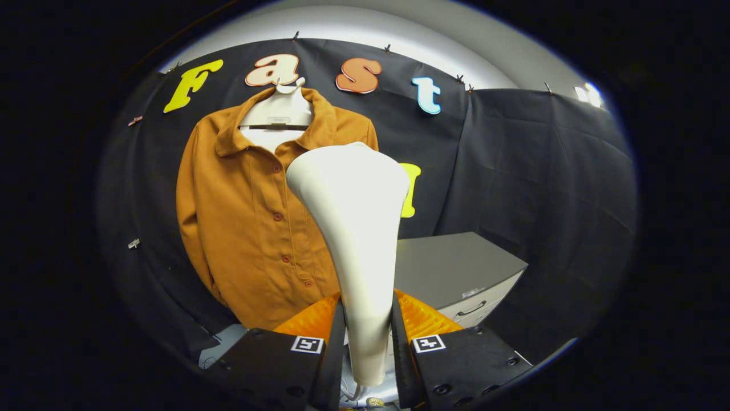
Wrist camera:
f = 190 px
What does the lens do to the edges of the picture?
Dark, rounded fisheye edges

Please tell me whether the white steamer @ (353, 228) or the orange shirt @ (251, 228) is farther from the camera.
the orange shirt

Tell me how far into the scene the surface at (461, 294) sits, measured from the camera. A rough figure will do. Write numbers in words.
thirty-three centimetres

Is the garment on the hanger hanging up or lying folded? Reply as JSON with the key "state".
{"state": "hanging up"}

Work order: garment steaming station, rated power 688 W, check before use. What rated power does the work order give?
688 W

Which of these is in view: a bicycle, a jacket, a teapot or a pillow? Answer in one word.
Jacket

